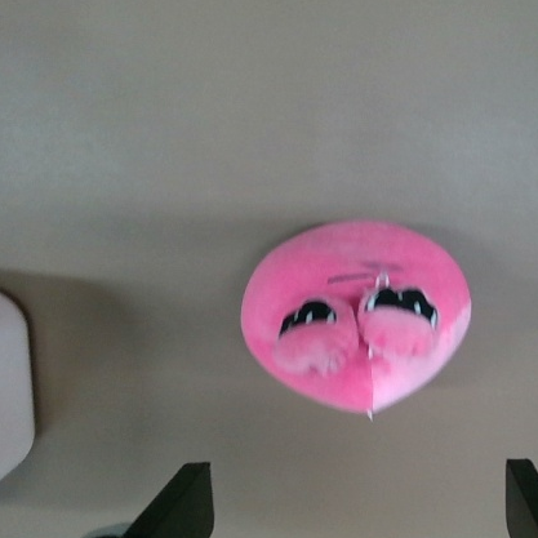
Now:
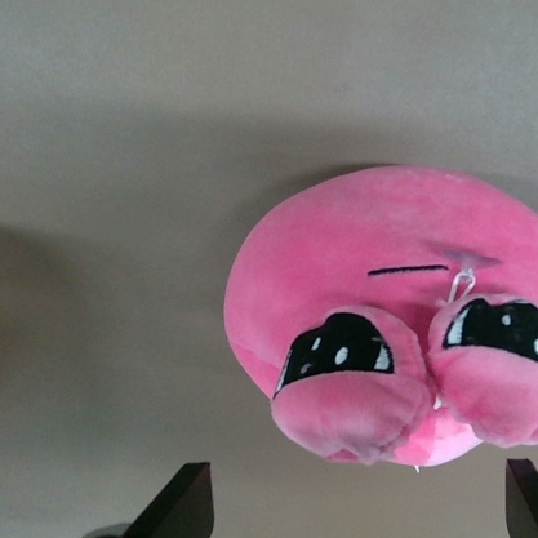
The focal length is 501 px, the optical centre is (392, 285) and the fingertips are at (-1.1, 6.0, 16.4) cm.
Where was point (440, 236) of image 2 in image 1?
[371, 258]
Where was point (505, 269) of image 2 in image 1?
[410, 274]
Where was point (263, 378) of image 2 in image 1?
[268, 354]
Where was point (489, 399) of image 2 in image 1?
[387, 333]
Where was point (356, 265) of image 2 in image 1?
[320, 277]
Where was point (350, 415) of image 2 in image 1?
[313, 343]
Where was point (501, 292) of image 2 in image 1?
[401, 284]
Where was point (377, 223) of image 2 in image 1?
[333, 253]
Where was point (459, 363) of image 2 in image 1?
[372, 317]
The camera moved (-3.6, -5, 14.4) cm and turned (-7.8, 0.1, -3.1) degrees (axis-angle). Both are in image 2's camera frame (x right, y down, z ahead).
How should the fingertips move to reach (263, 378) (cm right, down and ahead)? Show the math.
In image 1: (268, 354)
Lens distortion: small
Corrected for the turn = (268, 354) rotated by (7.8, -0.1, 3.1) degrees = (266, 279)
Disparity in y = 279 - 378 = -99 px
Pixels from centre = 279 - 285 = -6 px
Depth = (focal length · move down - pixels from centre · move ahead) / disparity = (501 · (-5) - (-6) · 14.4) / (-99) = (-2505 - (-86.4)) / (-99) = -2418.6 / (-99) = 24.4 cm
Right of the camera = (x - centre x) · depth / focal length = (263 - 392) · 24.4 / 501 = -6.3 cm
Down from the camera = (y - centre y) · depth / focal length = (378 - 285) · 24.4 / 501 = 4.5 cm
Offset = (right, down, depth) - fingertips = (-6.3, 4.5, 24.4) - (-1.1, 6.0, 16.4) = (-5.2, -1.5, 8.0) cm
Between the fingers? no
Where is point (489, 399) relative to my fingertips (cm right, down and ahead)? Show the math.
In image 1: (387, 333)
Lens distortion: small
Corrected for the turn = (387, 333) rotated by (7.8, -0.1, 3.1) degrees = (385, 264)
Disparity in y = 264 - 399 = -135 px
Pixels from centre = 264 - 285 = -21 px
Depth = (focal length · move down - pixels from centre · move ahead) / disparity = (501 · (-5) - (-21) · 14.4) / (-135) = (-2505 - (-302.4)) / (-135) = -2202.6 / (-135) = 16.3 cm
Right of the camera = (x - centre x) · depth / focal length = (489 - 392) · 16.3 / 501 = 3.2 cm
Down from the camera = (y - centre y) · depth / focal length = (399 - 285) · 16.3 / 501 = 3.7 cm
Offset = (right, down, depth) - fingertips = (3.2, 3.7, 16.3) - (-1.1, 6.0, 16.4) = (4.3, -2.3, -0.1) cm
Between the fingers? no
